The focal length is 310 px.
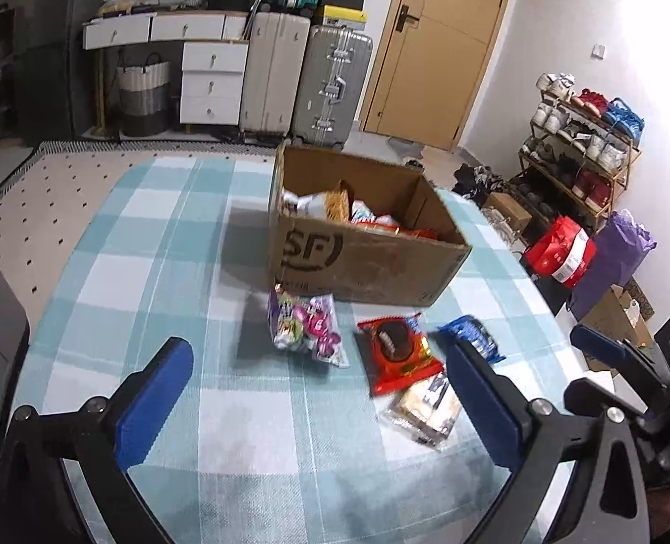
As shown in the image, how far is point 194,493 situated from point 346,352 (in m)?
0.190

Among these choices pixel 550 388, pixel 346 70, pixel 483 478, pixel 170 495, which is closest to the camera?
pixel 170 495

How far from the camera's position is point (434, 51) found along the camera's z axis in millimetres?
1716

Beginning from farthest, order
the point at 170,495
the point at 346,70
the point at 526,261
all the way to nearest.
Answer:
1. the point at 346,70
2. the point at 526,261
3. the point at 170,495

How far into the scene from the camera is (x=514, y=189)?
1548mm

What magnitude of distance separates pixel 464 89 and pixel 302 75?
142.1 centimetres

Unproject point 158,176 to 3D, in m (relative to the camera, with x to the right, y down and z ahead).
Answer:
(-0.285, -0.152, 0.419)

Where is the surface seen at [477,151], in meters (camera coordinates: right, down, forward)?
(1.185, -0.967, 2.179)

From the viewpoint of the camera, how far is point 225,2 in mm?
998

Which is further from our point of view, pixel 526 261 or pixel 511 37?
pixel 511 37

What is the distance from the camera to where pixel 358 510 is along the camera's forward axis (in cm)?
18.4

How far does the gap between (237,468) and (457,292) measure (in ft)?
1.109

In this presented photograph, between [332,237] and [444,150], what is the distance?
2.516 metres

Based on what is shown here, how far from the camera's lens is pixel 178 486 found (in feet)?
0.531

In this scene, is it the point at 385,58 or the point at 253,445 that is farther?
the point at 385,58

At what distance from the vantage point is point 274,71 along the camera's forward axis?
129.8 cm

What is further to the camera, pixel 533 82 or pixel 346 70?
pixel 533 82

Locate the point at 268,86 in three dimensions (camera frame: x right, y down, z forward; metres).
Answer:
(-0.340, -0.967, 1.356)

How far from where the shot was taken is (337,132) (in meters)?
1.612

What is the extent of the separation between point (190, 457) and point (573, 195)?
1.726 meters

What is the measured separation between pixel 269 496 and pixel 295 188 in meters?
0.348

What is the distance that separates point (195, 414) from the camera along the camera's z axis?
0.209 metres

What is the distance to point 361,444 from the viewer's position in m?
0.227
